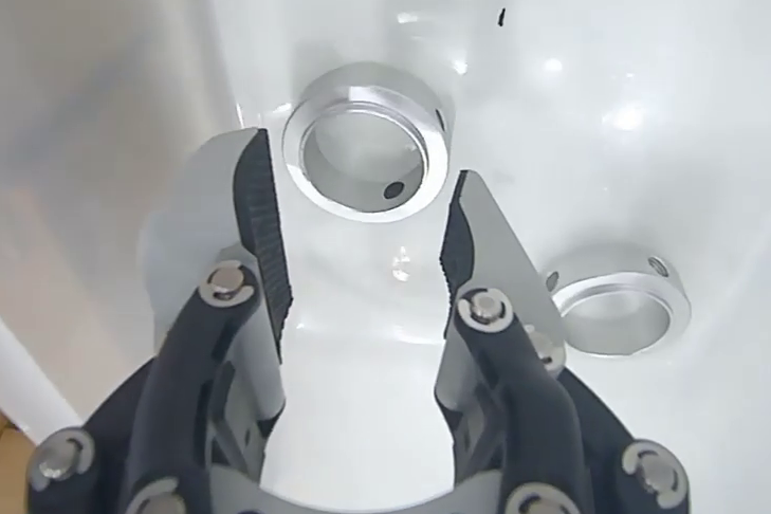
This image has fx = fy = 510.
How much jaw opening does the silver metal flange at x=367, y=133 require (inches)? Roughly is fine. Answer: 2 inches.
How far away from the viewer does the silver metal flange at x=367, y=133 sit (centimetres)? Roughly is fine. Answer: 16 centimetres.
